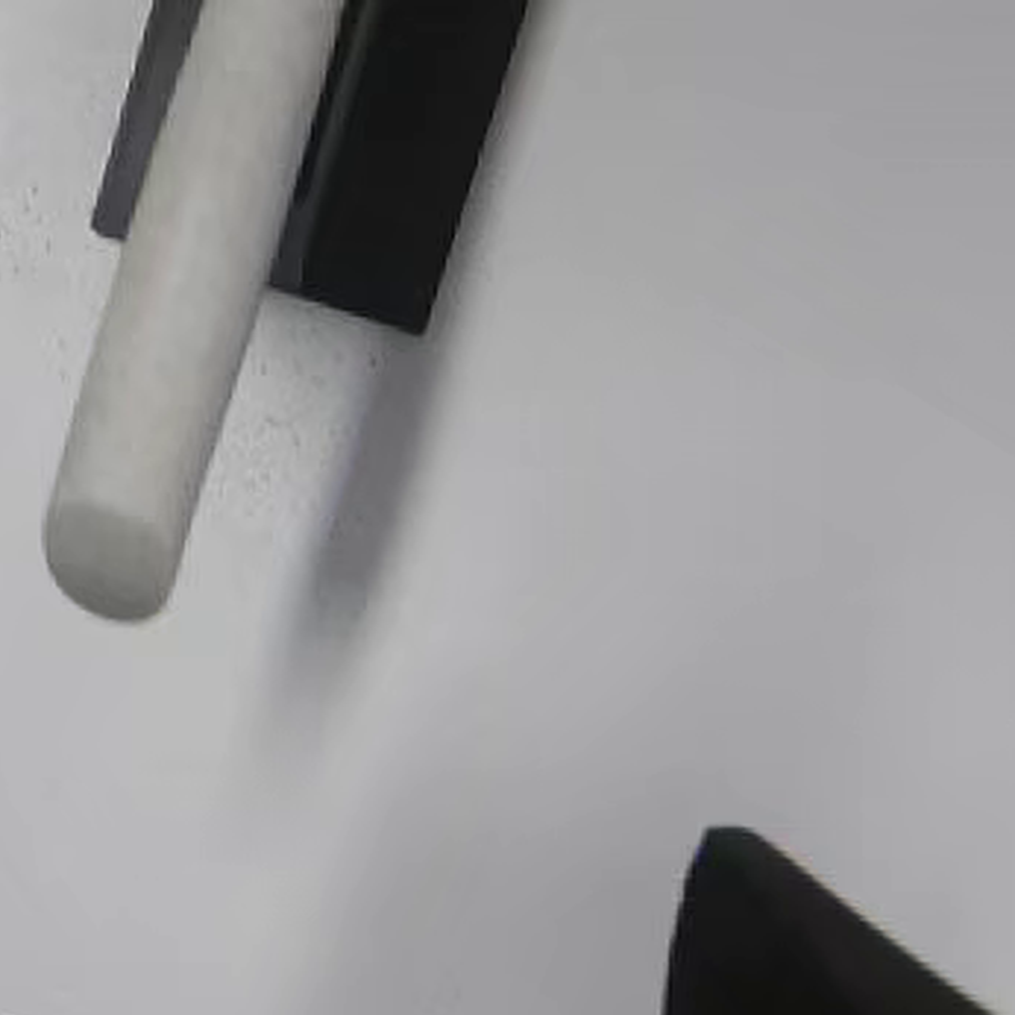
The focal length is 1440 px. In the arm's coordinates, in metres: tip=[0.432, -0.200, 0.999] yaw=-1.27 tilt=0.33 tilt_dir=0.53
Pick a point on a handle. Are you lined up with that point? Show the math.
Handle: at (233, 145)
Where the gripper would land: (363, 655)
Error right in the image: about -0.014 m
Error up in the image: about 0.083 m
Image right, in the arm's axes = (cos(yaw), sin(yaw)) = (cos(-1.27), sin(-1.27)) = (0.296, -0.955)
Image up, in the arm's axes = (-sin(yaw), cos(yaw)) = (0.955, 0.296)
Move = error right * image right + error up * image up = -0.014 * (0.296, -0.955) + 0.083 * (0.955, 0.296) = (0.075, 0.038) m
Goal = tip + move = (0.432, -0.200) + (0.075, 0.038) = (0.507, -0.162) m
Distance to move = sqrt(0.075^2 + 0.038^2) = 0.084 m
Lined up (within 0.02 m)? 0.084 >= 0.02, so no
